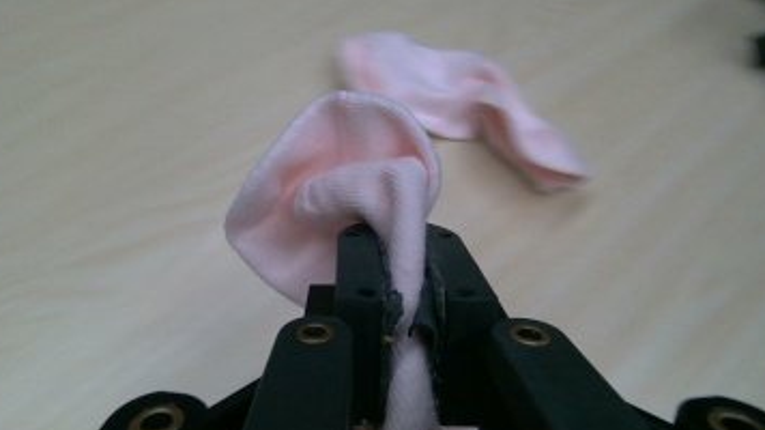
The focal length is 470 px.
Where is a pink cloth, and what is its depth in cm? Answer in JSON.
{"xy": [460, 95], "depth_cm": 26.1}
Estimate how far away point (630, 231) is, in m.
0.236
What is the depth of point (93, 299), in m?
0.201
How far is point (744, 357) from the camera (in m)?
0.204
